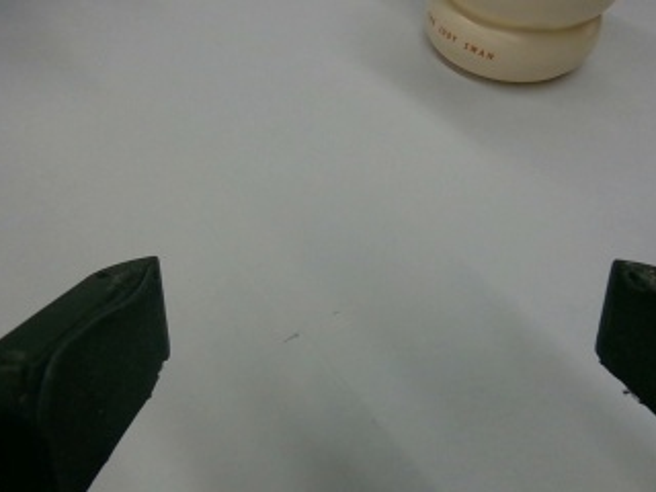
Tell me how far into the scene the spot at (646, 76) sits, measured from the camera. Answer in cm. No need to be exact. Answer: 26 cm.
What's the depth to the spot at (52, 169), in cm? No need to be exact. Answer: 22 cm.
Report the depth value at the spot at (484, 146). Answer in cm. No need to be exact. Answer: 23 cm.
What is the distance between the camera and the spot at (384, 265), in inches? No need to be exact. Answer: 7 in.
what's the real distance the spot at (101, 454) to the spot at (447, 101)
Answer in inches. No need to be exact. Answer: 9 in.
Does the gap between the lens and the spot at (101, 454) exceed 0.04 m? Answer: Yes.
